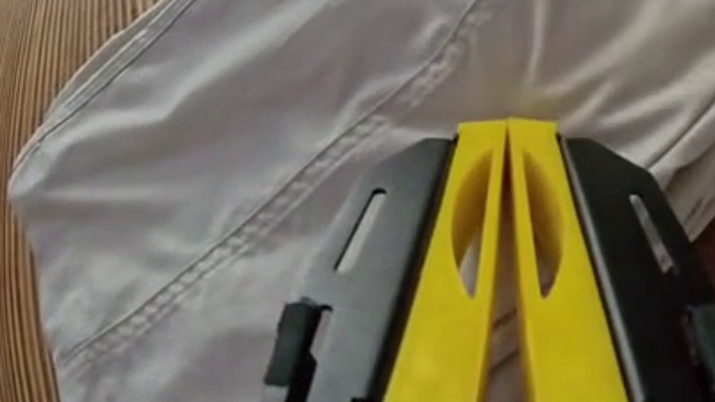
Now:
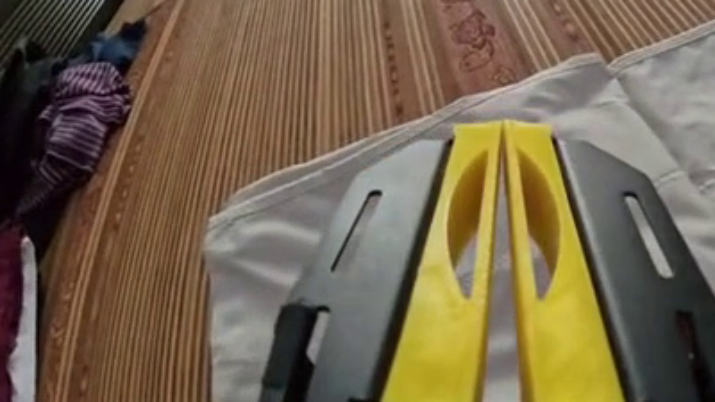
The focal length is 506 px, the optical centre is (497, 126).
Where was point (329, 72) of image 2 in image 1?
out of view
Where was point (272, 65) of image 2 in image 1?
out of view
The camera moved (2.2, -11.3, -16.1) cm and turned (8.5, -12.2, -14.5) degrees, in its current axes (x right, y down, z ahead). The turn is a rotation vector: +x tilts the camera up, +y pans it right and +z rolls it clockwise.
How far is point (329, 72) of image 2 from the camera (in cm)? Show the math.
Same point in image 1: out of view, so can't triangulate
Depth by eye ~ 68.9 cm
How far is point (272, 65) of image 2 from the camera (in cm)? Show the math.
Same point in image 1: out of view, so can't triangulate
Depth by eye ~ 75.4 cm
